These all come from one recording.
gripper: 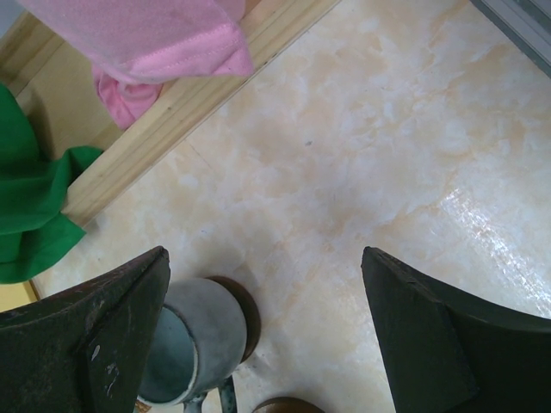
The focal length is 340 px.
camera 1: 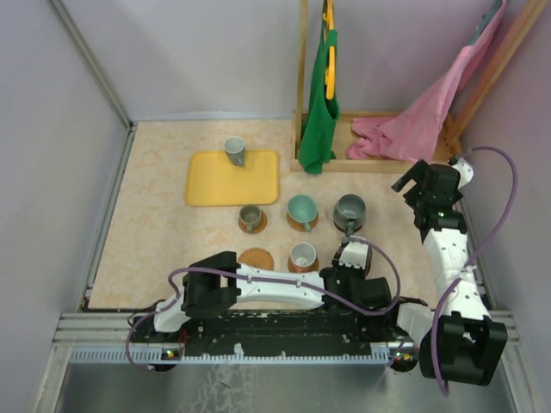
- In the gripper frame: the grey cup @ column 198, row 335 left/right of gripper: left
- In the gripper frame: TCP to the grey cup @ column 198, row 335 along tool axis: 0.7 cm
